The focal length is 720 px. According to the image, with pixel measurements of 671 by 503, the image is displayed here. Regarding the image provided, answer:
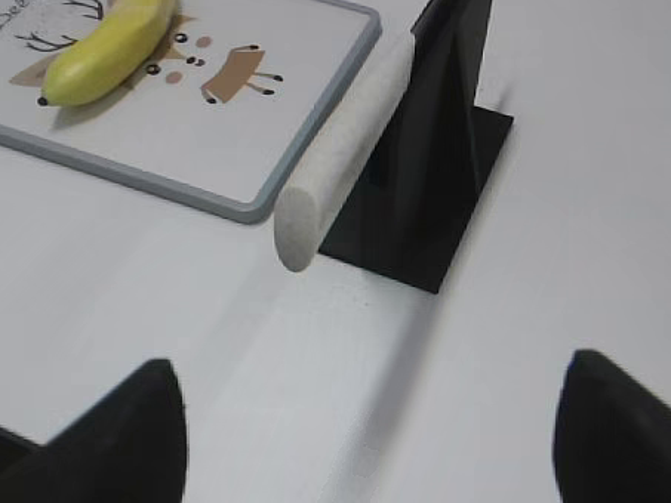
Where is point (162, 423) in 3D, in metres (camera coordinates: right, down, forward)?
(-0.025, 0.025, 0.109)

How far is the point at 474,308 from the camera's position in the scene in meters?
0.401

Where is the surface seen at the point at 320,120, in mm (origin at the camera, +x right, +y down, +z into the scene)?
(-10, -87, 486)

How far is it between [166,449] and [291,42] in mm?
457

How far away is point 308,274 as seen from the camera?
417 mm

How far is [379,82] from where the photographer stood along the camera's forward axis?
11.85 inches

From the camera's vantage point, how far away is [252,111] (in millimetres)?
488

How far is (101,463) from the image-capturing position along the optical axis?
0.089 m

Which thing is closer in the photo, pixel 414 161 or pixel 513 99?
pixel 414 161

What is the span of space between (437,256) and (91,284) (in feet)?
0.640

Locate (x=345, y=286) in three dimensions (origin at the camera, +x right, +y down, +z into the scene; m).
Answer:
(0.006, 0.020, 0.411)

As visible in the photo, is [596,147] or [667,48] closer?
[596,147]

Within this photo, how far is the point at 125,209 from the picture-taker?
447 millimetres

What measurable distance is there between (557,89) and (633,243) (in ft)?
0.454

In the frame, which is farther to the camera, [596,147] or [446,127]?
[596,147]

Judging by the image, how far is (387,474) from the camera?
1.139 feet

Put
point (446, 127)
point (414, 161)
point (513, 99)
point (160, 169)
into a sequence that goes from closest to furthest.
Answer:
point (414, 161), point (446, 127), point (160, 169), point (513, 99)

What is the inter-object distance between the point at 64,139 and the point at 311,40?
183 mm

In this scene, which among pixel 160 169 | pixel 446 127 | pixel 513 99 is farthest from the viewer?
pixel 513 99

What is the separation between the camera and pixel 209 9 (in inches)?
21.78

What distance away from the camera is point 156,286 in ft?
1.355

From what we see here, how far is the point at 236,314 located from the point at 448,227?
0.440ft

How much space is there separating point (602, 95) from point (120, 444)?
0.480 metres
